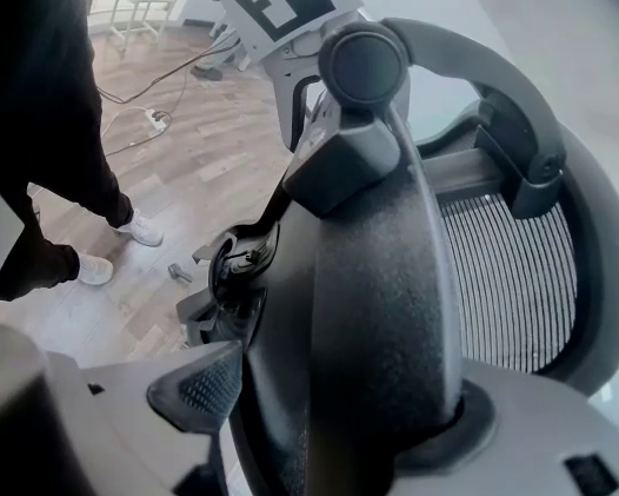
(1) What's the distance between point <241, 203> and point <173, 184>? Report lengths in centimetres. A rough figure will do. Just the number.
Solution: 44
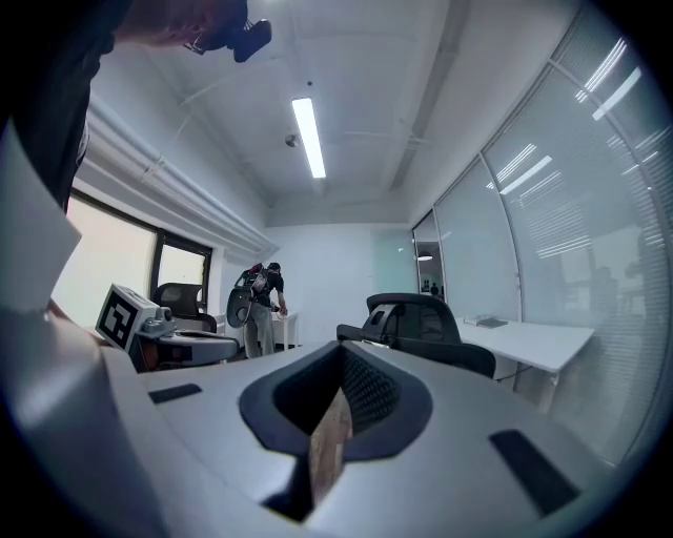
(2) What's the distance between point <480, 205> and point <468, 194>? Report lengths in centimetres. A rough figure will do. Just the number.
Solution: 21
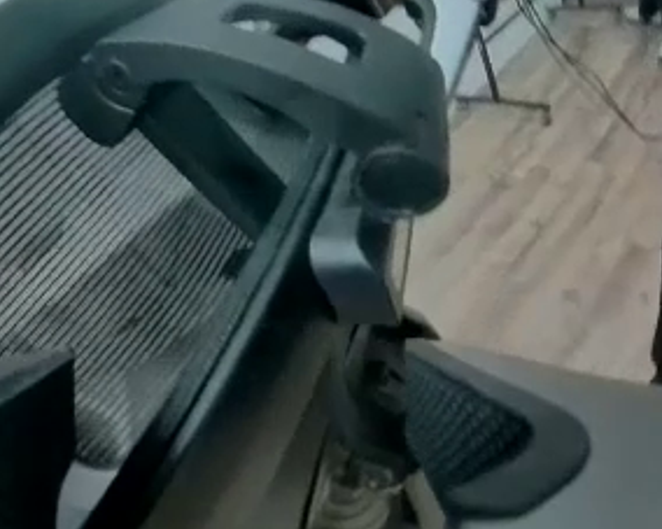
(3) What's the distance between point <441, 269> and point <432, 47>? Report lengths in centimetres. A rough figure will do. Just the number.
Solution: 122
